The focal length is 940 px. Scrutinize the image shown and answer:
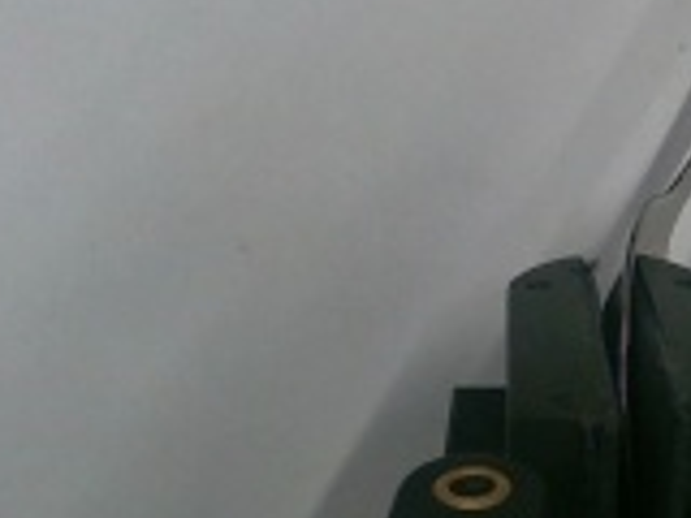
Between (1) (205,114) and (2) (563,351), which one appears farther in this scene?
(1) (205,114)

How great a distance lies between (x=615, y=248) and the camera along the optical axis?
0.127 m

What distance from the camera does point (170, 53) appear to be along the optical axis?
0.489 feet

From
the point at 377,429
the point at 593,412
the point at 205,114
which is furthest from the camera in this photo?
the point at 205,114

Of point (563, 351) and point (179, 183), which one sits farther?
point (179, 183)

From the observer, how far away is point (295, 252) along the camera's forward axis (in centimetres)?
13.3

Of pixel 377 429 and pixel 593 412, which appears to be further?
pixel 377 429

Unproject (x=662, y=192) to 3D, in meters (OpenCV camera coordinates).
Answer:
(0.046, -0.010, 0.130)

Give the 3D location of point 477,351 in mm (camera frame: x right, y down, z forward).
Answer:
(18, 12, 123)

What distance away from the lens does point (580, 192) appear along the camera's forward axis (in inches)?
5.18

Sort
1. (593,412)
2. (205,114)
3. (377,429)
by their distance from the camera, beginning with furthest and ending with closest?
1. (205,114)
2. (377,429)
3. (593,412)

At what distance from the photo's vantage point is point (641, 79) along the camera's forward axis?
0.453 feet

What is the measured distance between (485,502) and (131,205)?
3.32 inches

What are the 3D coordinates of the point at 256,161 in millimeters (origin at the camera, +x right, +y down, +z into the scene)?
(-12, -14, 139)

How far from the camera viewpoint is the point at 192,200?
13.8cm

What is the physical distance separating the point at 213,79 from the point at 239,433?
0.054 meters

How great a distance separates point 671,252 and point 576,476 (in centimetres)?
6.0

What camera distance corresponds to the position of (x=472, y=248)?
130 mm

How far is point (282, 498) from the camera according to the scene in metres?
0.119

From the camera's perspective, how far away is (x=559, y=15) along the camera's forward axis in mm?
145

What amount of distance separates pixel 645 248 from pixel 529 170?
0.067 feet

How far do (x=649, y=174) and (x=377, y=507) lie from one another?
6.1 centimetres

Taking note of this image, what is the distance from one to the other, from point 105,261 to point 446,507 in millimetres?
79
